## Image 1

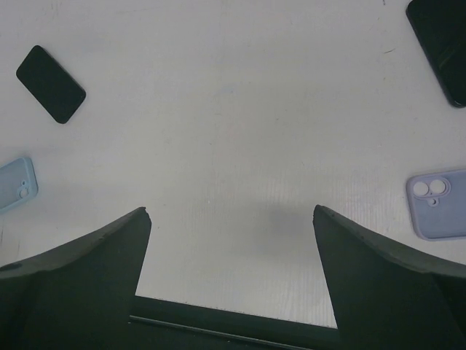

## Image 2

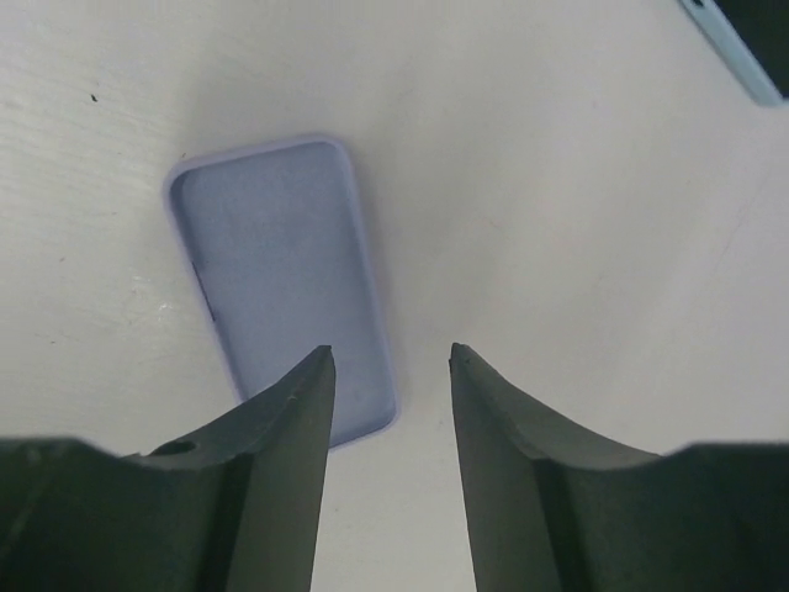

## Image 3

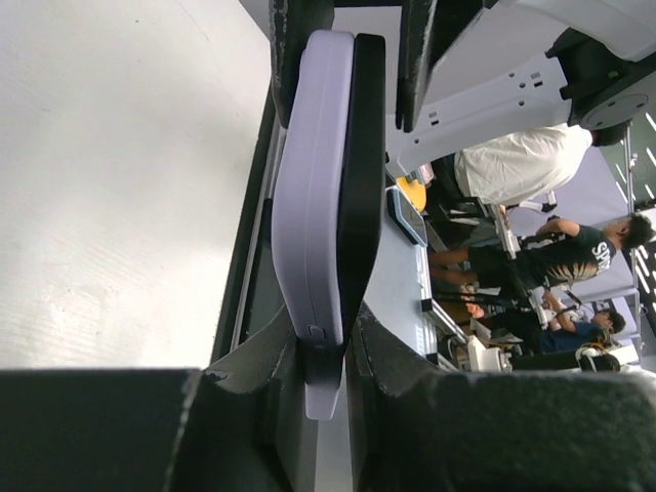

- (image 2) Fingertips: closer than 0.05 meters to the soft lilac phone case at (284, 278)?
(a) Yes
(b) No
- (b)
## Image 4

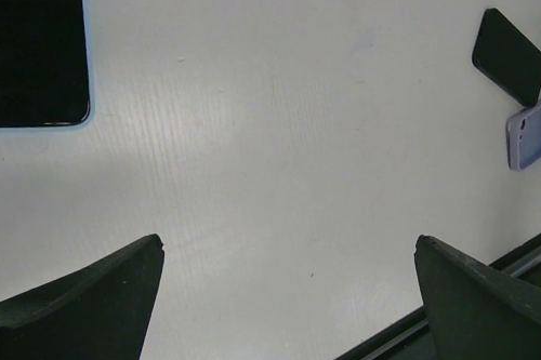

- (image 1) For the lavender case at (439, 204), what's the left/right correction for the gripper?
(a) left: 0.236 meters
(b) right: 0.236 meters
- (b)
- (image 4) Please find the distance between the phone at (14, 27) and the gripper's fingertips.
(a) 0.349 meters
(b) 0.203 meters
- (b)
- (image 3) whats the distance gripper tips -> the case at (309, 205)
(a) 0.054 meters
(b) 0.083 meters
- (b)
